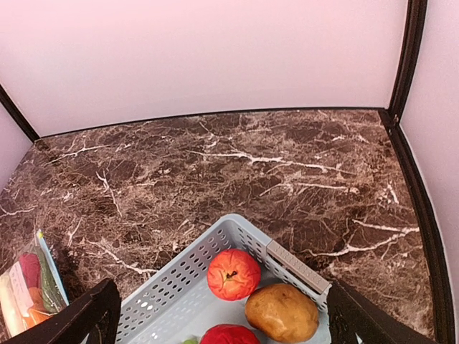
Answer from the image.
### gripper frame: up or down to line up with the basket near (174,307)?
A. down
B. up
A.

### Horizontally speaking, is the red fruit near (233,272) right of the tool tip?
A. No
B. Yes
B.

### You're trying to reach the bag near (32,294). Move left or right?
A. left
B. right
A.

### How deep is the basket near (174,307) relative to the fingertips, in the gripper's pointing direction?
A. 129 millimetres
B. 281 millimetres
A.

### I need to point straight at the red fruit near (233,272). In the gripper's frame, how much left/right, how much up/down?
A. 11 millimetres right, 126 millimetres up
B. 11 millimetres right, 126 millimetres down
B.

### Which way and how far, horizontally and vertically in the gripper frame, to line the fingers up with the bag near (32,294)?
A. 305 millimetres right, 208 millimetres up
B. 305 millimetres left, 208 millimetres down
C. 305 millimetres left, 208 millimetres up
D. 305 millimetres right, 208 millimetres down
B.

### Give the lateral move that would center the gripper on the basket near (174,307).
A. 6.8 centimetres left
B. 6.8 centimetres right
A.

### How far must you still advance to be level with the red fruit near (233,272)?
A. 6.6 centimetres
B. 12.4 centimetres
B.

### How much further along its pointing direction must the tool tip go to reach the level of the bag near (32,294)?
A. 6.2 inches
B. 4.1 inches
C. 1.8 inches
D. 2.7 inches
B.

